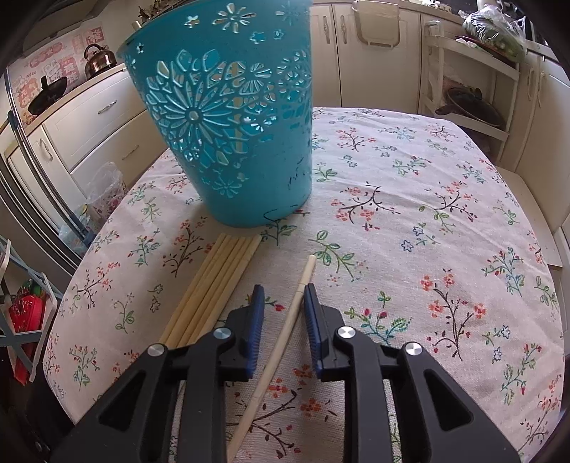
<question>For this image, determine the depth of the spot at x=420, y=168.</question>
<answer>19.1 centimeters.</answer>
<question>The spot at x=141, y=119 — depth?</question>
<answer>97.0 centimeters.</answer>
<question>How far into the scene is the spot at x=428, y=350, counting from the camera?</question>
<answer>9.0 centimeters.</answer>
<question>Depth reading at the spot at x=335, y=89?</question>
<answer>81.1 centimeters.</answer>
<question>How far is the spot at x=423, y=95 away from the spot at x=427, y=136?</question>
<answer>75.2 centimeters.</answer>
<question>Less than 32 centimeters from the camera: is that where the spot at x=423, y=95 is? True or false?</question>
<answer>False.</answer>
